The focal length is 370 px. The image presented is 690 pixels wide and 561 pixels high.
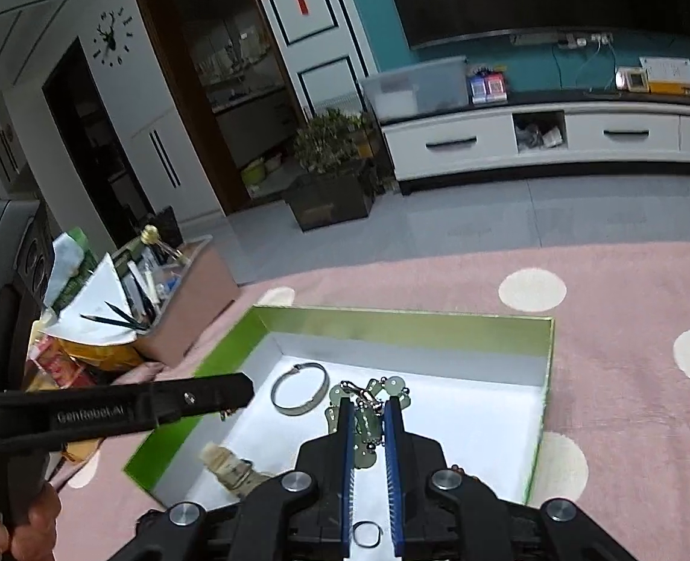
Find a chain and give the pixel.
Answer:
[368,405]

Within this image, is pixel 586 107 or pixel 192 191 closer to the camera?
pixel 586 107

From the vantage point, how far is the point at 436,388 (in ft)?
0.946

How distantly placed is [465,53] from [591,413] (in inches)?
73.50

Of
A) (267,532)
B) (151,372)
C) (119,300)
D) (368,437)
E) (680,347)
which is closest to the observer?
(267,532)

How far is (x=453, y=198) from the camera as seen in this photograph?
1.632 m

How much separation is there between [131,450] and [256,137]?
10.622 feet

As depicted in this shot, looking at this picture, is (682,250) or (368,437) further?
(682,250)

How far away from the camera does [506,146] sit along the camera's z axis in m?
1.480

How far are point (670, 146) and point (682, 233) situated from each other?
560 millimetres

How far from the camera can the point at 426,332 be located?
0.272 m

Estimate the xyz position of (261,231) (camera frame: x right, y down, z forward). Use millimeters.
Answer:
(-488, -287, 2127)

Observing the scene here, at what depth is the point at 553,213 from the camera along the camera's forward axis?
4.200 ft

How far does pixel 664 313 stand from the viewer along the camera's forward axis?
251 millimetres

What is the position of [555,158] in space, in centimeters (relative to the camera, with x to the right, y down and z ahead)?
(93.5, -57.6, 142.2)

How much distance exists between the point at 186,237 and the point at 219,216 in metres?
0.304

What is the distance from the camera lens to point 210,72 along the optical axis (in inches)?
135.88

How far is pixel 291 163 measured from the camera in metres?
3.420
